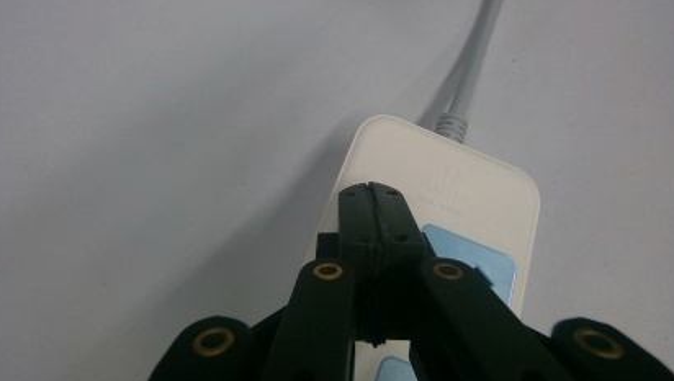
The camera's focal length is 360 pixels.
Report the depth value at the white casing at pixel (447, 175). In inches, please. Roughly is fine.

5 inches

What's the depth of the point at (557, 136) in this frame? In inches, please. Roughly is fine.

7 inches

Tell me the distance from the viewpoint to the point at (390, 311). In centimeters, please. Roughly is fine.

8 centimeters

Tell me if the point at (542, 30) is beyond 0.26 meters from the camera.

no

